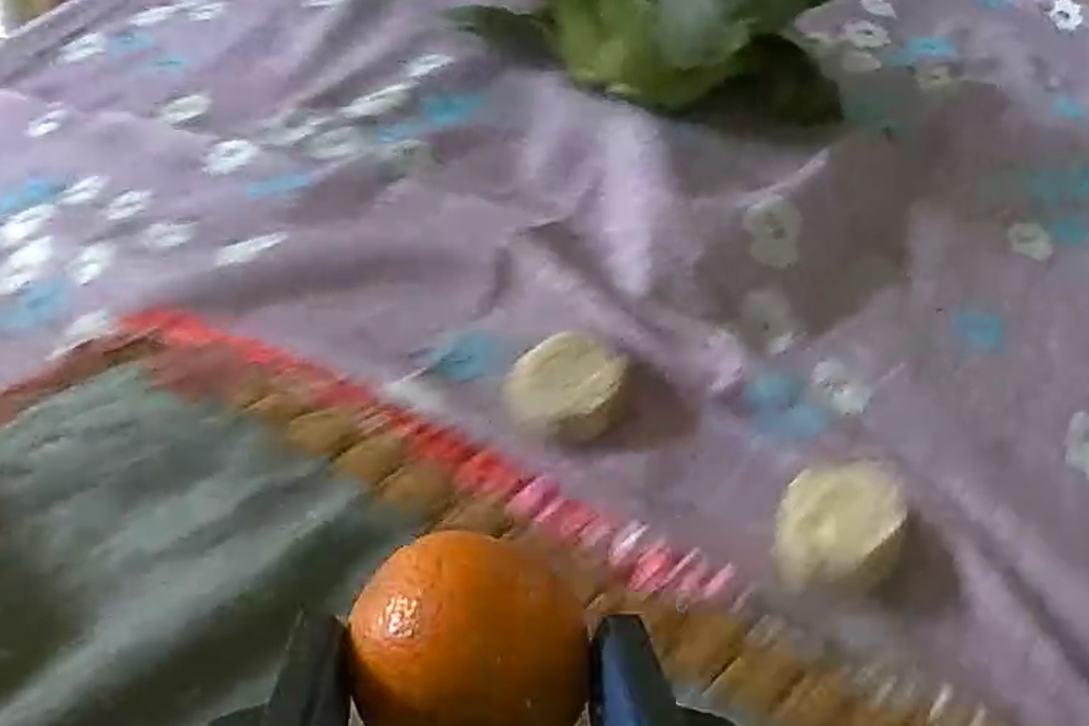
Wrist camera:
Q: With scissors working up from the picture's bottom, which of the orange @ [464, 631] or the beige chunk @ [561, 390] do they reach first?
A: the orange
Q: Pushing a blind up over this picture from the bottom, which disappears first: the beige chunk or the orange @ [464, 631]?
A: the orange
